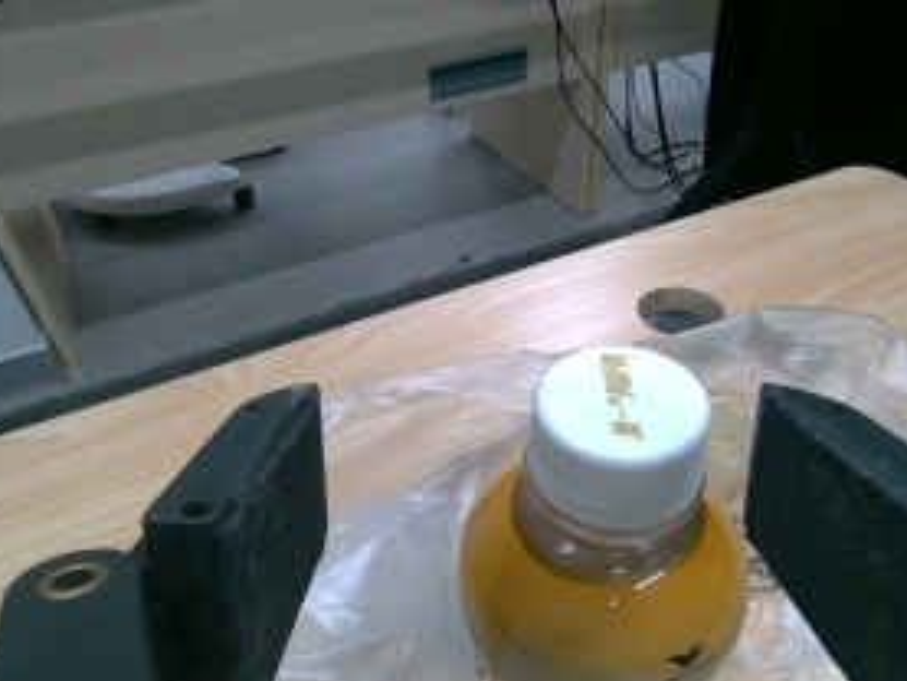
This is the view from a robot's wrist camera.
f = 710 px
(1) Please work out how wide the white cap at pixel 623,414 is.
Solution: Around 2.8 cm.
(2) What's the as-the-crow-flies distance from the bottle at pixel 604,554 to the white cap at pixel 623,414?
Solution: Around 2.6 cm.
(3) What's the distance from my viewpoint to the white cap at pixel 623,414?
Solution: Around 11.4 cm.
